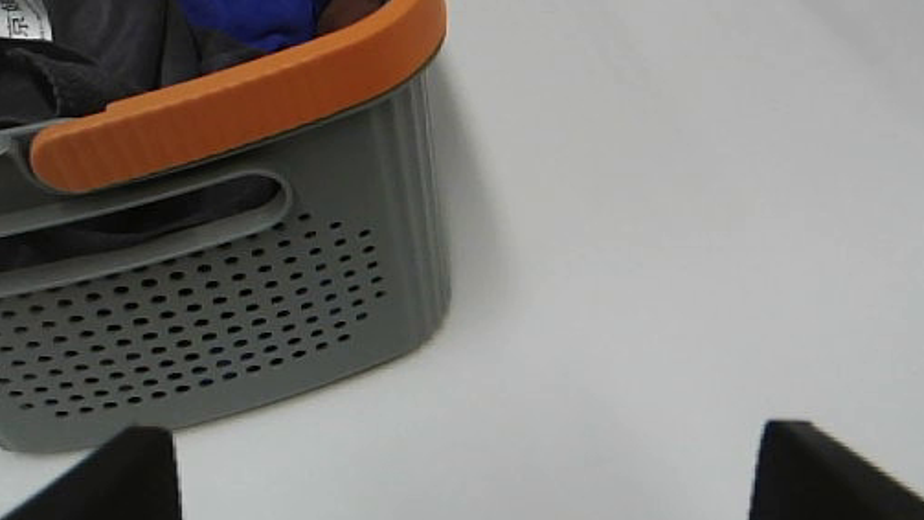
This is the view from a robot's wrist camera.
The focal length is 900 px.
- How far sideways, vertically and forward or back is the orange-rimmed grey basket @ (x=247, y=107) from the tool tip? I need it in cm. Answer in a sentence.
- For the tool tip to get to the orange-rimmed grey basket @ (x=247, y=107), move it 6.5 cm left, 1.3 cm up and 18.1 cm forward.
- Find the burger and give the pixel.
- I can't see the burger here.
